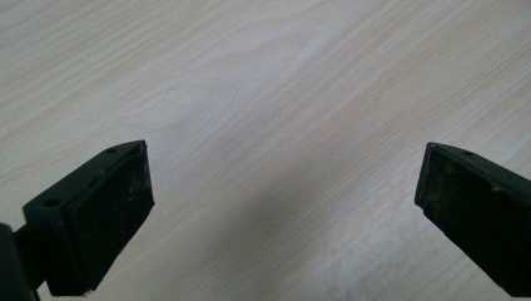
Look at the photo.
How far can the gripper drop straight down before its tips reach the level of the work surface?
4.7 centimetres.
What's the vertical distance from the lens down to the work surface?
15.7 centimetres.
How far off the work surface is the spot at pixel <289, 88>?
0.0 centimetres.
